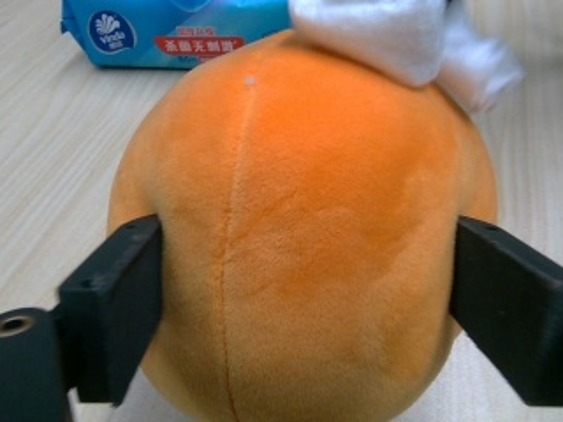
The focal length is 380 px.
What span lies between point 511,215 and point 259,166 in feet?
0.529

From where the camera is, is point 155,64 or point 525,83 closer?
point 525,83

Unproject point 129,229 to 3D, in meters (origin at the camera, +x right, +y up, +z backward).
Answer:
(-0.031, -0.004, -0.077)

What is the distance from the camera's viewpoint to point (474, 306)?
0.264 ft

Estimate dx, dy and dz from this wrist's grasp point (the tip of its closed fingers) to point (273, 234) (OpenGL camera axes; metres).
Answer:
(-0.008, 0.003, 0.042)

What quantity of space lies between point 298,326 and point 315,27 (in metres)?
0.061

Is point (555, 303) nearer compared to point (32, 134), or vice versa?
point (555, 303)

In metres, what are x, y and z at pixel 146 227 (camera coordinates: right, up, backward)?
(-0.028, -0.003, -0.077)

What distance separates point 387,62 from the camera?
83 millimetres

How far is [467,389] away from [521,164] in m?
0.125

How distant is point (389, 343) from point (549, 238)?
0.145 metres

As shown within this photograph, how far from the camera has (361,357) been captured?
0.073 meters

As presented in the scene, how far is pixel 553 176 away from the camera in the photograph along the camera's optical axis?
0.199 m

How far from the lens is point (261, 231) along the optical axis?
0.236ft

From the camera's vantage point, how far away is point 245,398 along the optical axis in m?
0.073

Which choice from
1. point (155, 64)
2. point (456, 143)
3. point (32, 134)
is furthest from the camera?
point (155, 64)

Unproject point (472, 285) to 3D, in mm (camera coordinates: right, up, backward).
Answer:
(40, -16, -80)

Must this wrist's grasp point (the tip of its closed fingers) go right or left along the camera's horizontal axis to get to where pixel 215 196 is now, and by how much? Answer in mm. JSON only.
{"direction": "left", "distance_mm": 19}

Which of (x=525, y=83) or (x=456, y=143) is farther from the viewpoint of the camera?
(x=525, y=83)

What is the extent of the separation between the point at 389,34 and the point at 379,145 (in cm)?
2.4

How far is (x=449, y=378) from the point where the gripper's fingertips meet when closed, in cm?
8.4

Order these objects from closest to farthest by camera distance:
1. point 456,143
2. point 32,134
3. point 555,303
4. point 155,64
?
point 555,303 < point 456,143 < point 32,134 < point 155,64

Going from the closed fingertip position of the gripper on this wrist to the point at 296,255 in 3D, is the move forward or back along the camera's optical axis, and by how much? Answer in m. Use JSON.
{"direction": "back", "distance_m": 0.042}

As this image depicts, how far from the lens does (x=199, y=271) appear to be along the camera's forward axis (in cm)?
7.4

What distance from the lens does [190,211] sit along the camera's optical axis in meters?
0.075

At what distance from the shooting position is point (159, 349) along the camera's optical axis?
3.25 inches

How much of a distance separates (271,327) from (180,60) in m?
0.239
